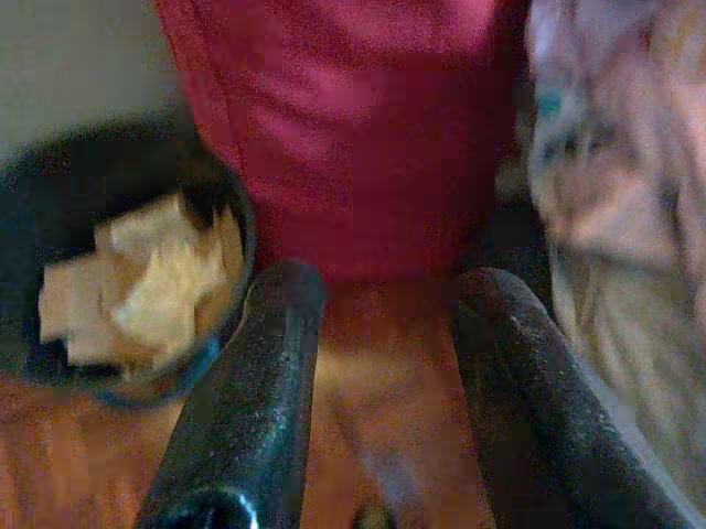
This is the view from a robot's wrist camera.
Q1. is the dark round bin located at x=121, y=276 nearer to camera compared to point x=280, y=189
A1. no

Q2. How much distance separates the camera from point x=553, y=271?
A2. It's 51.1 cm away.

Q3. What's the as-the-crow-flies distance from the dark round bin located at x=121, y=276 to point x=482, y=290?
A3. About 61.2 cm apart.

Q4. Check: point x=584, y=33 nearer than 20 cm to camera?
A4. no

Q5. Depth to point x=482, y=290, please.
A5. 9.1 cm.

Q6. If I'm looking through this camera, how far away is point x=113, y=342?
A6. 53.1 cm, roughly.

